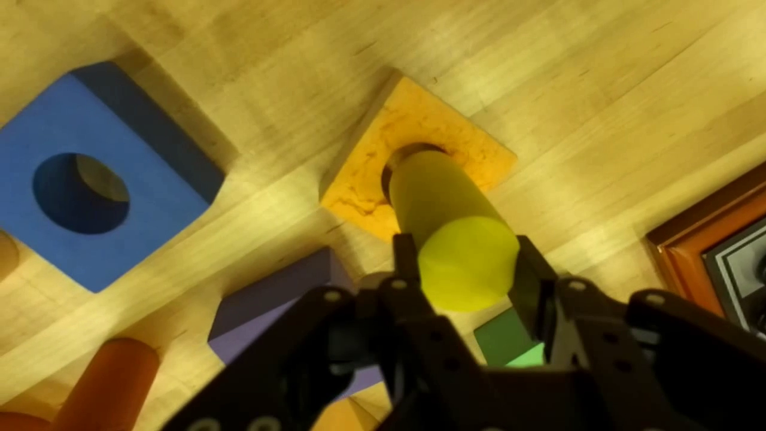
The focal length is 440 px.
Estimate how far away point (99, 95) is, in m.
0.173
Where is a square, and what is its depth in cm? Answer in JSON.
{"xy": [413, 117], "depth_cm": 20.5}
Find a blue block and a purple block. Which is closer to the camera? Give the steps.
Blue block: at (139, 180), depth ≈ 18.7 cm
Purple block: at (284, 293), depth ≈ 23.3 cm
Comparison: 18.7 < 23.3
Answer: blue block
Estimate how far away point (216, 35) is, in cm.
20.0
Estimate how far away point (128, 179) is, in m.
0.187
